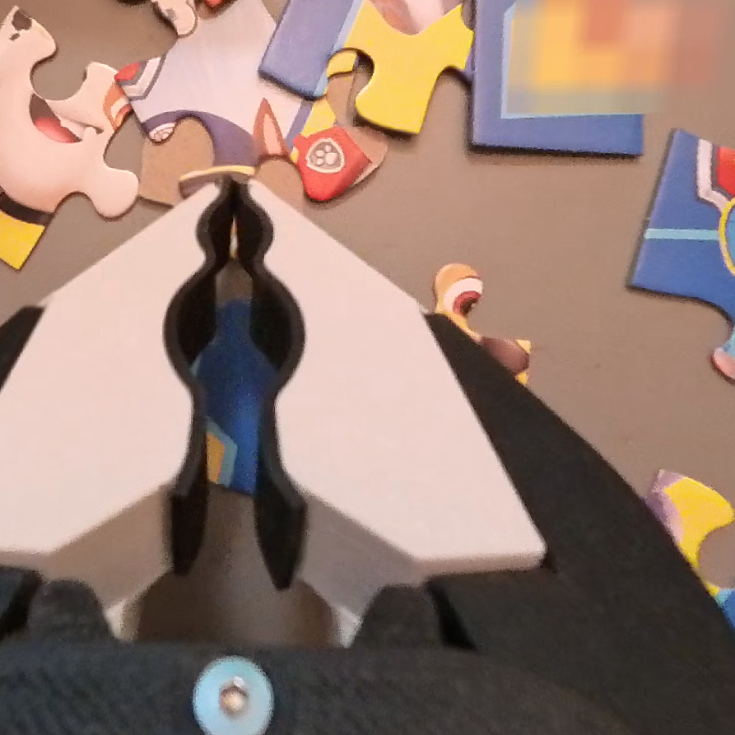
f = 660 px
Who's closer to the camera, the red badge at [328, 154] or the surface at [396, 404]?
the surface at [396, 404]

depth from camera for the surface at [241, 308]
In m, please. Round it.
0.17 meters

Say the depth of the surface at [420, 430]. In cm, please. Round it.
8 centimeters

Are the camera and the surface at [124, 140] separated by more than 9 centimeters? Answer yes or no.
yes

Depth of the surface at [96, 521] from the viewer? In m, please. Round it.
0.07 meters

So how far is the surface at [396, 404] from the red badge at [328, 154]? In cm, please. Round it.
10 centimeters

